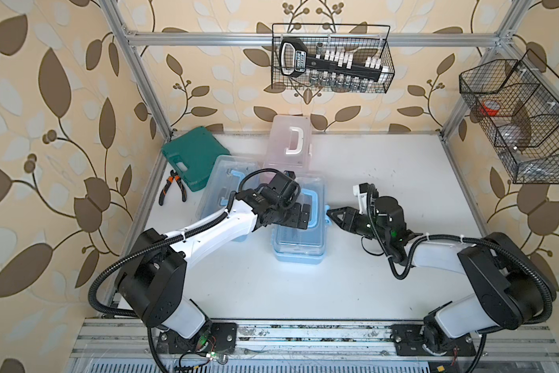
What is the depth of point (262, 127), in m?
1.219
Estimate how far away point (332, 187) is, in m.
1.100
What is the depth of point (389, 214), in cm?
69.5
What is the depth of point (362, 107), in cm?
116.5
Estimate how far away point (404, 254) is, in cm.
66.9
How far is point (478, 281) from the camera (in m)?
0.471
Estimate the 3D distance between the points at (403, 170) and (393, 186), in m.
0.085
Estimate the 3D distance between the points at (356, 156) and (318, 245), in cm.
47.2
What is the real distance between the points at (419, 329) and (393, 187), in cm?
46.0
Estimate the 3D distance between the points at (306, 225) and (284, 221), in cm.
6.5
